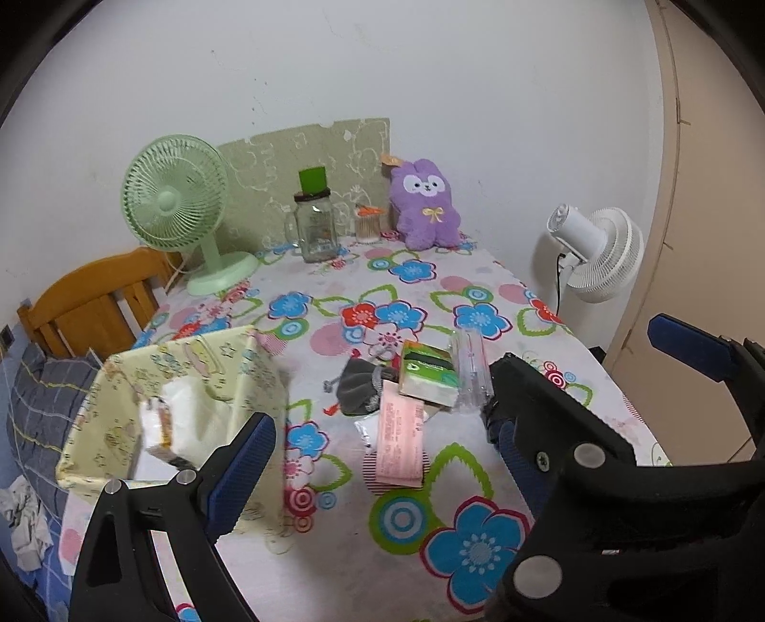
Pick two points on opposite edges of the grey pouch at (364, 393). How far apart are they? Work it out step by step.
Physical span ≈ 5.1 cm
Edges: (358, 415), (373, 363)
Apparent span = √((373 - 358)² + (415 - 363)²) = 54 px
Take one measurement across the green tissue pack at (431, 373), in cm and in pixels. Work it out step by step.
Physical span ≈ 5.3 cm
Edges: (400, 365), (458, 381)
Apparent span = √((458 - 400)² + (381 - 365)²) = 60 px
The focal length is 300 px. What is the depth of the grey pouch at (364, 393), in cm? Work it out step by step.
Depth = focal length × physical span / apparent span = 300 × 5.1 / 54 = 28.3 cm
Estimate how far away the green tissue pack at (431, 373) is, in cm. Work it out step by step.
Depth = focal length × physical span / apparent span = 300 × 5.3 / 60 = 26.5 cm
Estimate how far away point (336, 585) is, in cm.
15.3
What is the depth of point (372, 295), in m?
0.453
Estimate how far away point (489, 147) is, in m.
0.595
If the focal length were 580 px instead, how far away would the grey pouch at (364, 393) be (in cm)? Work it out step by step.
Depth = focal length × physical span / apparent span = 580 × 5.1 / 54 = 54.8 cm
